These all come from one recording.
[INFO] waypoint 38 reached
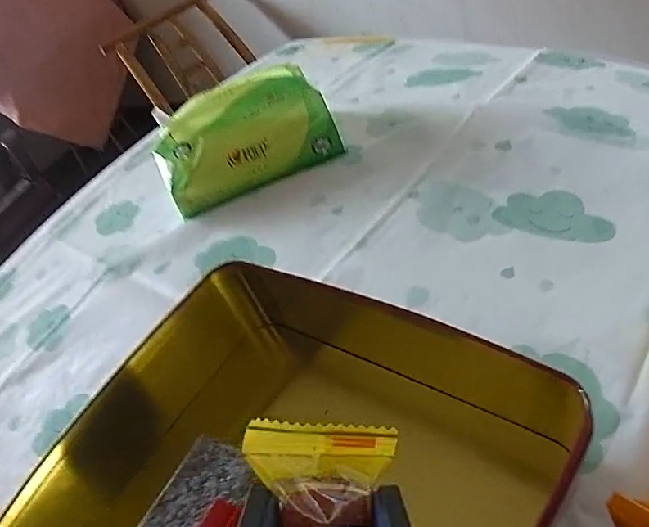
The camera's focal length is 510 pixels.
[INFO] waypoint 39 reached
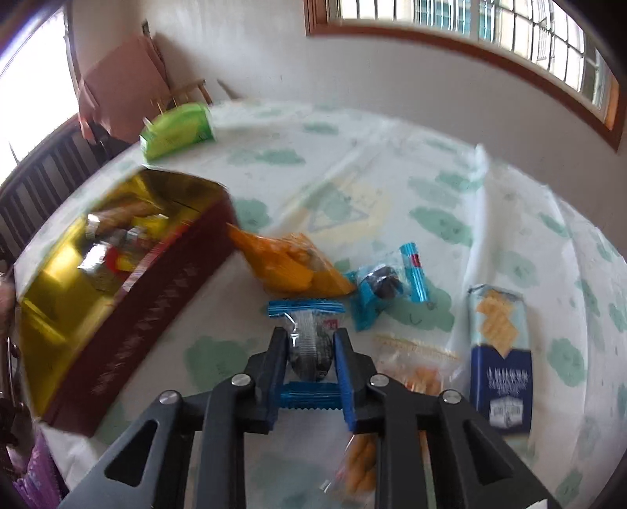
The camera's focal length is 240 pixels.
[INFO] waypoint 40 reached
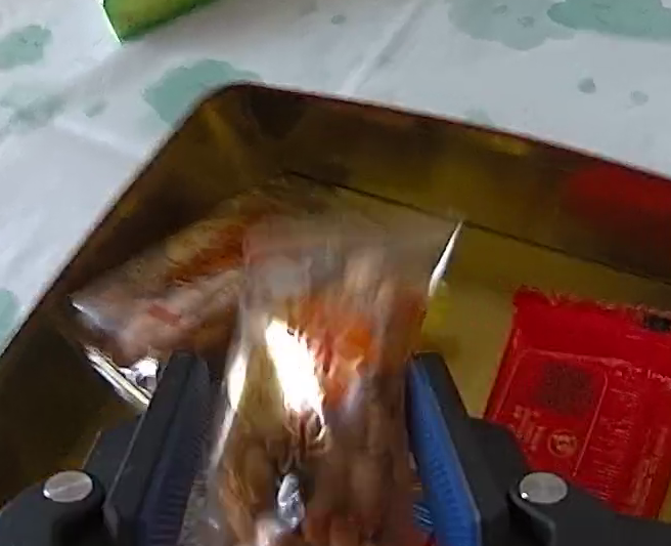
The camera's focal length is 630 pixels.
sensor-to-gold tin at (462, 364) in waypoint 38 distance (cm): 17.3
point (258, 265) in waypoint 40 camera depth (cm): 13.3
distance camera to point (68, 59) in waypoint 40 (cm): 33.1
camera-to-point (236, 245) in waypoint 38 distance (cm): 33.3
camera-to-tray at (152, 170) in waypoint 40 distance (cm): 18.5
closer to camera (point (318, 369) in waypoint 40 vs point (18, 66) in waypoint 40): point (318, 369) in waypoint 40
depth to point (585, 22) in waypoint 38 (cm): 91.9
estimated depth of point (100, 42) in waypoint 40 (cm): 33.1
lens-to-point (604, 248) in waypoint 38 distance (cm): 23.5
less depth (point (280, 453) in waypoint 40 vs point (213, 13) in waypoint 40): point (280, 453) in waypoint 40
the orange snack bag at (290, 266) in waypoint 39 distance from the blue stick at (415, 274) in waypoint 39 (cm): 7.4
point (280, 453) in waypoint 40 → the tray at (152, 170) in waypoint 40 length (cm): 11.0
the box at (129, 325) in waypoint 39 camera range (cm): 11.7
